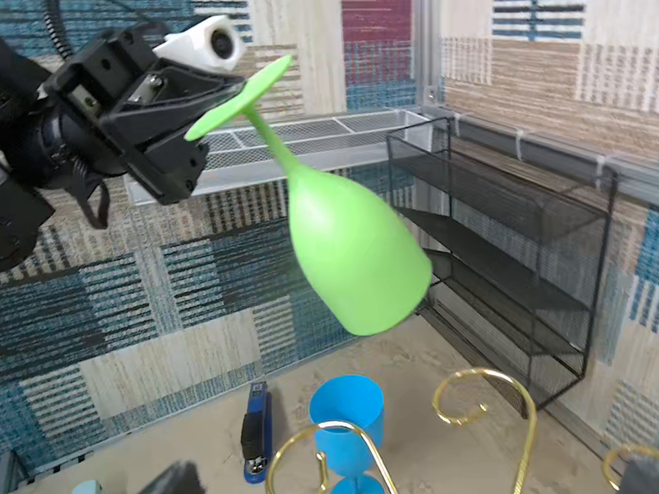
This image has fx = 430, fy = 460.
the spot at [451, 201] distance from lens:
29.8 inches
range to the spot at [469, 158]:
26.2 inches
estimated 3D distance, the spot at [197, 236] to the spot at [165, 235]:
1.8 inches
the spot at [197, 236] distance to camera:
28.5 inches
